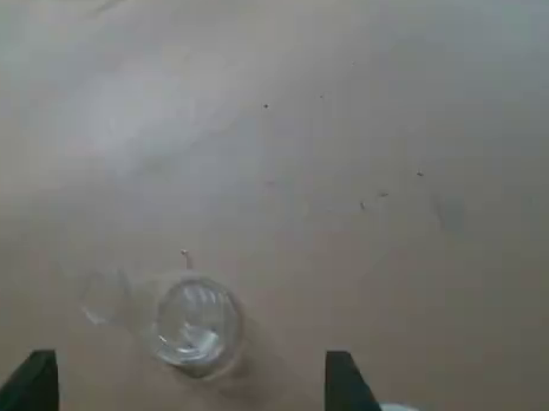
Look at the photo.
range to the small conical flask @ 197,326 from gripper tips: 253mm
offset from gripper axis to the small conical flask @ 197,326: left 12mm; down 88mm
